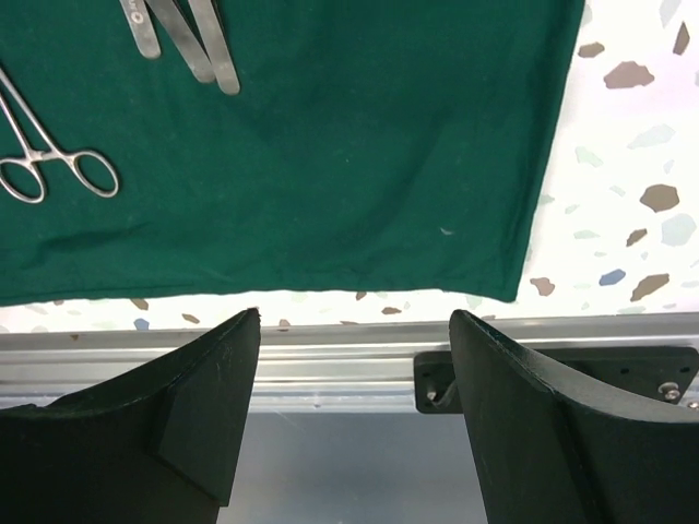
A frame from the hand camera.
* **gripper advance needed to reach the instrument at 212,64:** 0.116 m
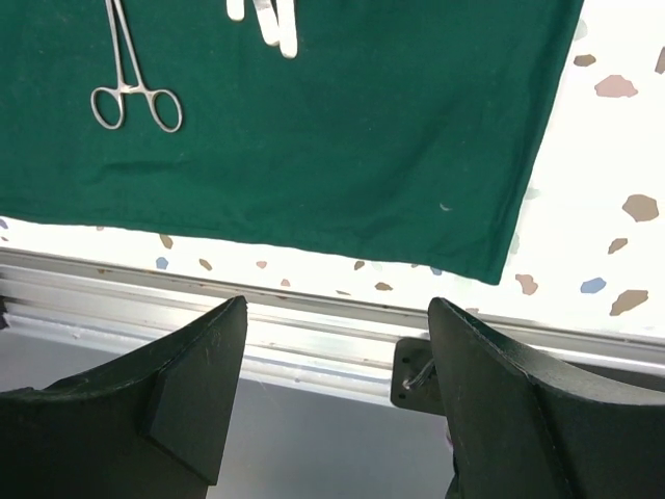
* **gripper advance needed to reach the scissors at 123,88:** 0.184 m
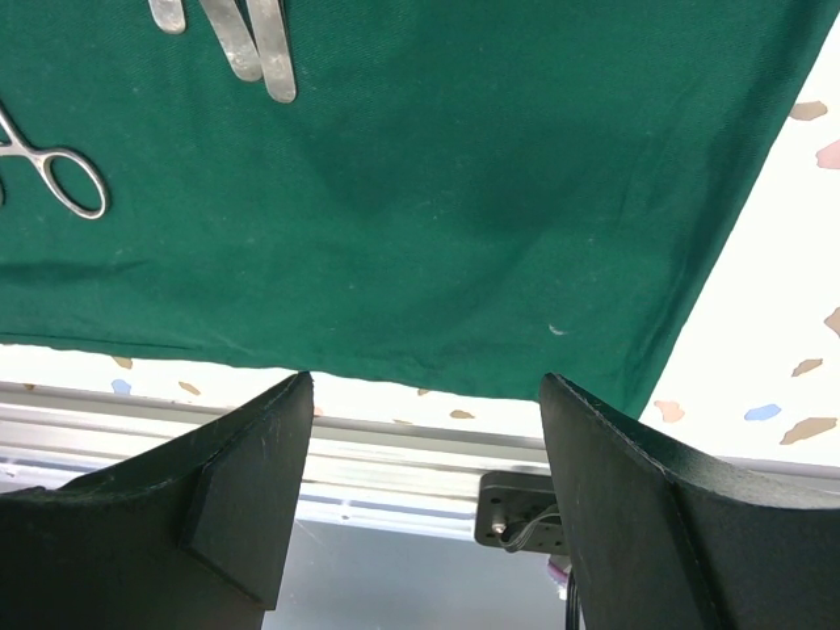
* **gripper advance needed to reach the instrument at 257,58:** 0.086 m
